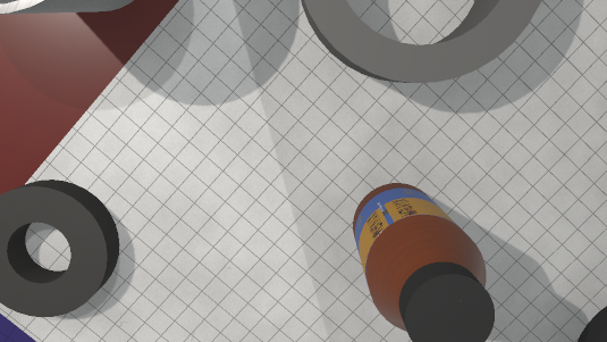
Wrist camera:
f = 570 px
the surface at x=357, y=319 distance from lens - 31.7 cm
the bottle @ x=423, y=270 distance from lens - 19.6 cm
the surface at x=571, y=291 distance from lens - 31.3 cm
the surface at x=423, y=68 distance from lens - 24.7 cm
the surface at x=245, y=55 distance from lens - 29.4 cm
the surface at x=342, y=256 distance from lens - 31.1 cm
